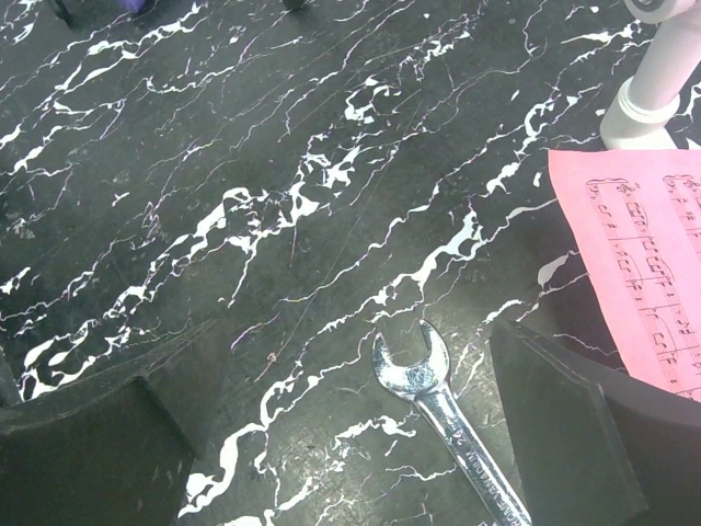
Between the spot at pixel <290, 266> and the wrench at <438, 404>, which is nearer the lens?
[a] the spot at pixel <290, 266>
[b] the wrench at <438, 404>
b
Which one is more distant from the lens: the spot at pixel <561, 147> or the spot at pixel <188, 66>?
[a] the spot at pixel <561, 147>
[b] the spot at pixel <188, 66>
b
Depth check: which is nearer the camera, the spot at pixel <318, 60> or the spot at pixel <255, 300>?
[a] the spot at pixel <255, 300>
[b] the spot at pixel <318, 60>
a
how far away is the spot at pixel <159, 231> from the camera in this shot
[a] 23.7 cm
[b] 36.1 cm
b
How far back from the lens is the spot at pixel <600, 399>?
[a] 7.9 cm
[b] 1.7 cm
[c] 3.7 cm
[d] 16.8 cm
a
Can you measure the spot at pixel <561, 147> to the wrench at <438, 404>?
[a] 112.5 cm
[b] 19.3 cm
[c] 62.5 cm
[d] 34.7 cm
b
